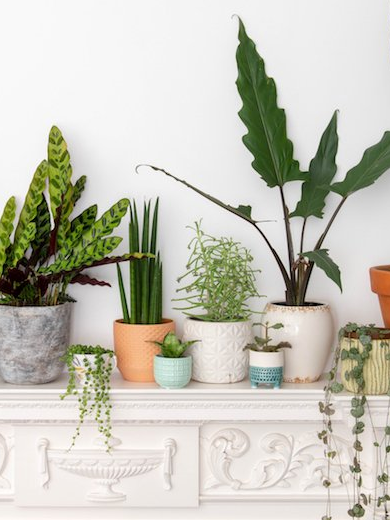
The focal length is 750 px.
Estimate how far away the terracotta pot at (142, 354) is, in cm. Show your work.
Endpoints: (144, 324), (144, 384)
True size ≈ 12.8 cm
Size in the image = 384 - 324 = 60 px
Distance = focal length · true size / size in the image = 750 · 12.8 / 60 = 160.0 cm
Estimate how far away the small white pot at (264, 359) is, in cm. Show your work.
Endpoints: (248, 359), (284, 359)
True size ≈ 7.3 cm
Size in the image = 284 - 248 = 36 px
Distance = focal length · true size / size in the image = 750 · 7.3 / 36 = 152.1 cm
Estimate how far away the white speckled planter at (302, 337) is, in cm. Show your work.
Endpoints: (306, 302), (306, 383)
True size ≈ 17.1 cm
Size in the image = 383 - 302 = 81 px
Distance = focal length · true size / size in the image = 750 · 17.1 / 81 = 158.3 cm
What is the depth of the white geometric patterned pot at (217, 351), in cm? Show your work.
Endpoints: (182, 336), (252, 336)
True size ≈ 14.8 cm
Size in the image = 252 - 182 = 70 px
Distance = focal length · true size / size in the image = 750 · 14.8 / 70 = 158.6 cm
